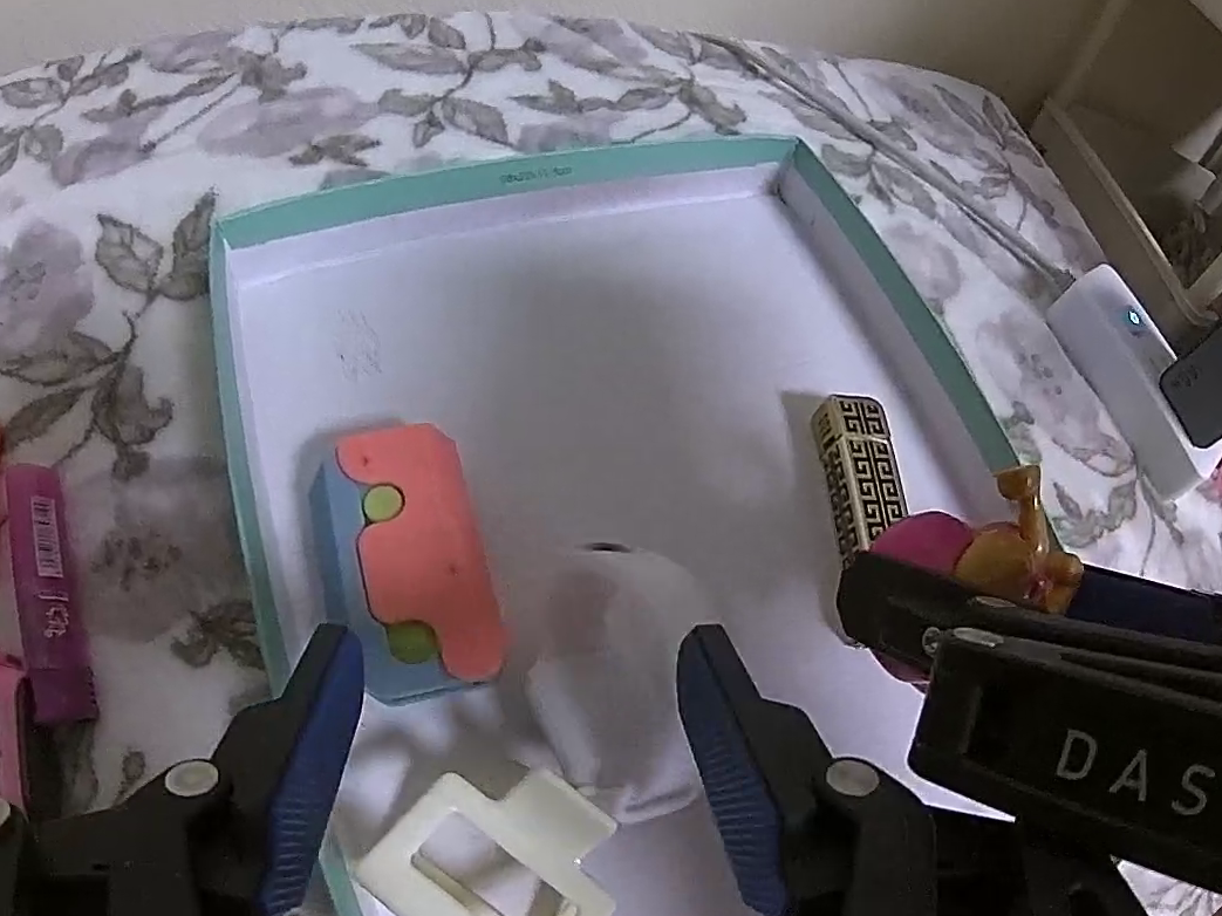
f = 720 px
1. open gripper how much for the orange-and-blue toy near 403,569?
Roughly 41 mm
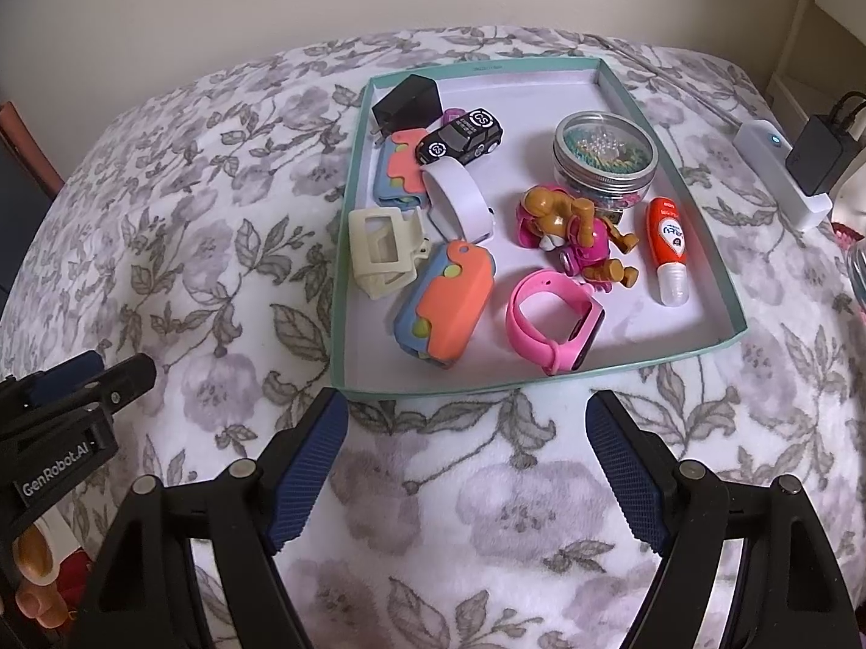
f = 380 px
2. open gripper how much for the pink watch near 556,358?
Roughly 46 mm
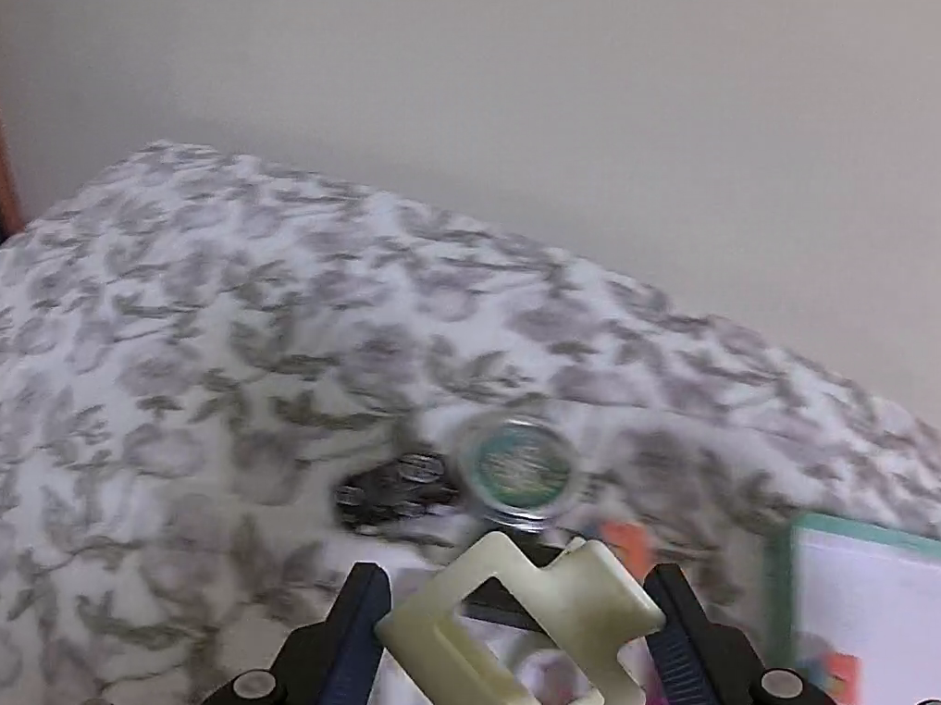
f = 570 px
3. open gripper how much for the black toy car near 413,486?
Roughly 33 mm
